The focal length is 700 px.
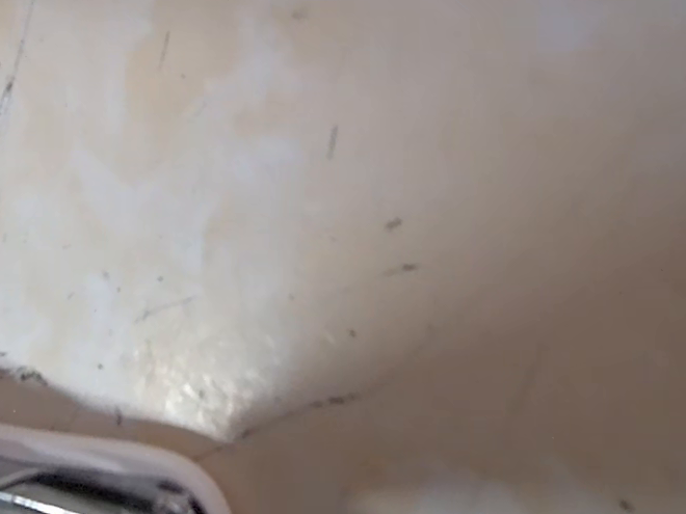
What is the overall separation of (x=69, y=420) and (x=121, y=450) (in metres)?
0.01

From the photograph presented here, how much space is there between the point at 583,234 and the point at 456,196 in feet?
0.04

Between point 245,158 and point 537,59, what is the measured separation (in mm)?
35

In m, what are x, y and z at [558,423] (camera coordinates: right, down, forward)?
(0.022, 0.017, 0.090)

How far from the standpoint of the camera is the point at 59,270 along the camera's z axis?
0.11 meters

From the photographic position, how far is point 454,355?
0.09m

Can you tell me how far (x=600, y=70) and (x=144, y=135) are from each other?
0.182 ft

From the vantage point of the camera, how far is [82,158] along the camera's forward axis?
0.328 ft

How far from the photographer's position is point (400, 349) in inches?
3.68

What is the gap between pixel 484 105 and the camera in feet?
0.27

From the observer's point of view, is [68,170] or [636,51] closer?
[636,51]

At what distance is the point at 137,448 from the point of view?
107 mm

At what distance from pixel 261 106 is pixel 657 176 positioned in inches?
1.69

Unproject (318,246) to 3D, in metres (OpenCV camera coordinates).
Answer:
(-0.004, -0.002, 0.093)

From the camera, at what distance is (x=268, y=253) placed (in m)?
0.10

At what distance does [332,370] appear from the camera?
0.10m

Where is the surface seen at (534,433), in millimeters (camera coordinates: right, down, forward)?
(20, 19, 92)

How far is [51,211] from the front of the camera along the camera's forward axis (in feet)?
0.34

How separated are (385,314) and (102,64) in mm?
51

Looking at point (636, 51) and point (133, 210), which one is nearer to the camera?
point (636, 51)
